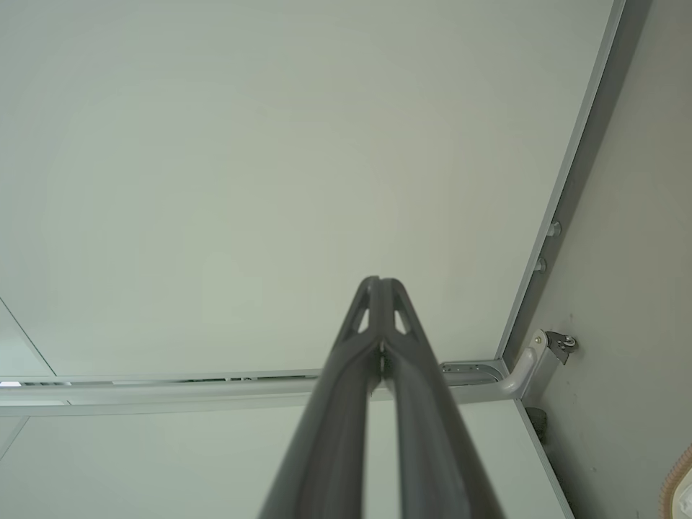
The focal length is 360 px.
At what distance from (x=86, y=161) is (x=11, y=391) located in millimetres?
589

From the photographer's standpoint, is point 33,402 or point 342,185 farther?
point 33,402

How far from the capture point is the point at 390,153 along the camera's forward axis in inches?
24.54

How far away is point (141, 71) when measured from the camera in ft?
1.774

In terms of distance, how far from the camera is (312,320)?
83.1cm

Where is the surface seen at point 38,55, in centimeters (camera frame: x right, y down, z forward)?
(-44.7, -29.6, 51.9)

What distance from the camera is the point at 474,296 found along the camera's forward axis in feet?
2.680

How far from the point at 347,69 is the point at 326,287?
0.431 metres

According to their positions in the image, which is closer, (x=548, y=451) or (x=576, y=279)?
(x=576, y=279)

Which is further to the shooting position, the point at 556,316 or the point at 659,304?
the point at 556,316

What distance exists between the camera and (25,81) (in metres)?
0.537

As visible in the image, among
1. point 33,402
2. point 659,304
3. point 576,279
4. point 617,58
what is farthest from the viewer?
point 33,402

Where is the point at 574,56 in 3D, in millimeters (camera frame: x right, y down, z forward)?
(364, -325, 532)

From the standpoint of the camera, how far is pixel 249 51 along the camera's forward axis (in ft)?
1.749

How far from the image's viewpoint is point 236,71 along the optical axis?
548 millimetres

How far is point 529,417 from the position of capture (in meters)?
0.828

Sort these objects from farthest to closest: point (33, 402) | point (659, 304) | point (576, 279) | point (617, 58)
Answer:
point (33, 402) → point (576, 279) → point (617, 58) → point (659, 304)

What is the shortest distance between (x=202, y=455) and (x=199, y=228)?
1.478 ft

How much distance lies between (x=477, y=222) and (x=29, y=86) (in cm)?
78.3

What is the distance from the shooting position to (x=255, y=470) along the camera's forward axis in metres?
0.699

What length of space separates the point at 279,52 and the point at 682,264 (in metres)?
0.671

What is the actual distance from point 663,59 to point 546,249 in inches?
17.22

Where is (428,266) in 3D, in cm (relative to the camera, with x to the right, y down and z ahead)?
(18.1, 1.6, 76.4)
